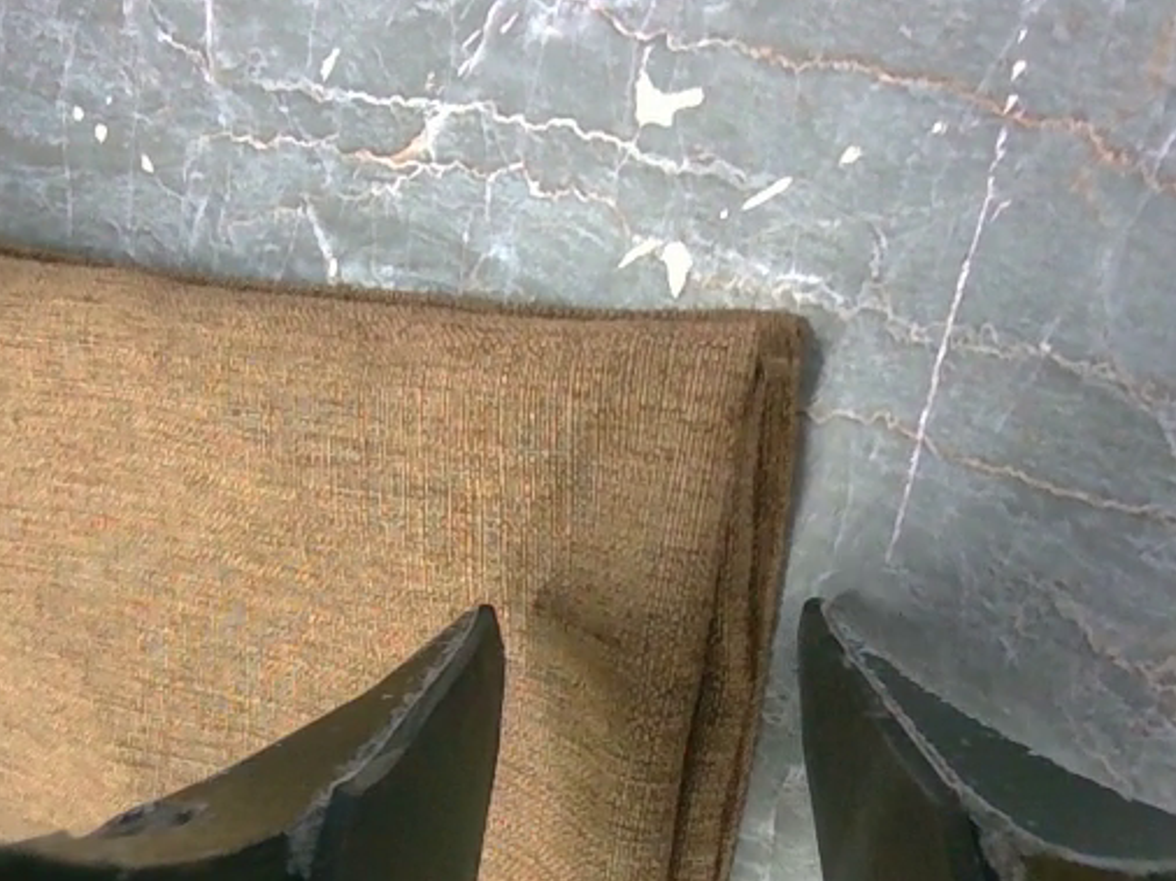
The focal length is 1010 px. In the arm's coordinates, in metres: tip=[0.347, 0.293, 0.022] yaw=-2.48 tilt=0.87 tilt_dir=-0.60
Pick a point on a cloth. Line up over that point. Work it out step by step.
Cloth: pixel (147, 496)
Going straight down, the gripper lands at: (663, 623)
Error right in the image ~ -0.104 m
Error up in the image ~ 0.018 m
Image right, in the arm's axes = (cos(yaw), sin(yaw)) = (cos(-2.48), sin(-2.48)) = (-0.789, -0.614)
Image up, in the arm's axes = (-sin(yaw), cos(yaw)) = (0.614, -0.789)
Move = error right * image right + error up * image up = -0.104 * (-0.789, -0.614) + 0.018 * (0.614, -0.789) = (0.093, 0.050) m
Goal = tip + move = (0.347, 0.293) + (0.093, 0.050) = (0.440, 0.343) m
Distance to move = sqrt(0.093**2 + 0.050**2) = 0.106 m
Lined up before moving (within 0.02 m)? 0.106 >= 0.02, so no
